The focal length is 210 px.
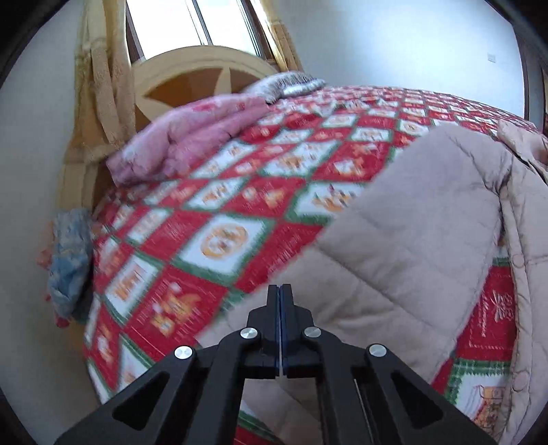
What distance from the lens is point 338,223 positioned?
16.7cm

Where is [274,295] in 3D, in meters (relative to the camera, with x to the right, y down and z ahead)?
(-0.001, 0.030, 0.104)

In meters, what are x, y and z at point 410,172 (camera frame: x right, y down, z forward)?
(0.137, -0.065, 0.178)

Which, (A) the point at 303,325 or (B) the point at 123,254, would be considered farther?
(B) the point at 123,254

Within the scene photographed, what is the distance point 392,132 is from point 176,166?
1.722 ft

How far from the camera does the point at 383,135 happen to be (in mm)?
365

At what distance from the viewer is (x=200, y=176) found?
15.91 inches

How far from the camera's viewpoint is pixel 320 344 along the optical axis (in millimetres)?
67

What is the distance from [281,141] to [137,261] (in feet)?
1.259

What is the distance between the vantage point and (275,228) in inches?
8.78

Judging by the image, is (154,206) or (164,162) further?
(164,162)

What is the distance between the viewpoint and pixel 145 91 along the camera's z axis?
70.0 centimetres

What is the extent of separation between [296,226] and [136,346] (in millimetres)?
206

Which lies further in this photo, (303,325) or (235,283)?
(235,283)

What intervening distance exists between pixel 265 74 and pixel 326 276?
1705 millimetres

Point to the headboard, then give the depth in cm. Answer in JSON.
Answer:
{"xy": [192, 78], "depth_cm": 87.0}

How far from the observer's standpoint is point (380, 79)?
1.490m

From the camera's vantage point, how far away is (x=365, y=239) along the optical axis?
0.502 feet

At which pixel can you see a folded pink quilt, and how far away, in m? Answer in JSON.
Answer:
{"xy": [192, 137], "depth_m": 0.494}
